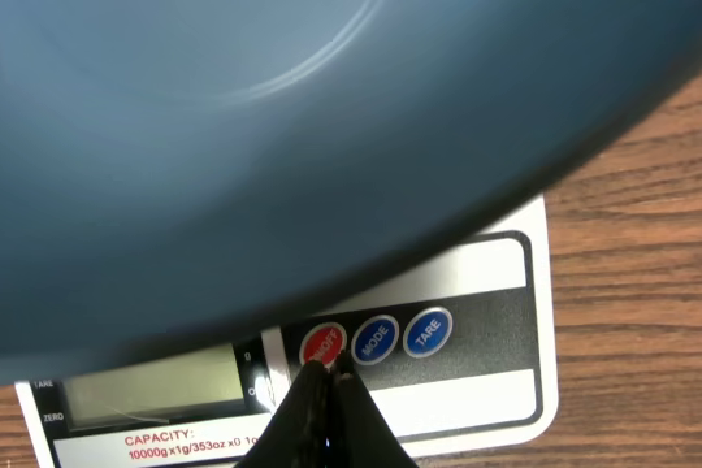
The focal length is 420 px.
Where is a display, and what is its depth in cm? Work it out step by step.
Pixel: (186, 384)
Edge pixels: (68, 409), (239, 375)
Apparent size = √((239 - 68)² + (409 - 375)²) = 174 px
Physical size ≈ 5.1 cm
Depth = focal length · physical size / apparent size = 420 · 5.1 / 174 = 12.3 cm
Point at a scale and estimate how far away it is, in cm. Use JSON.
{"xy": [446, 332], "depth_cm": 11.3}
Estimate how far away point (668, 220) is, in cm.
12.7
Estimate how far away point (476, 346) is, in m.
0.11
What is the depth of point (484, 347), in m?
0.11
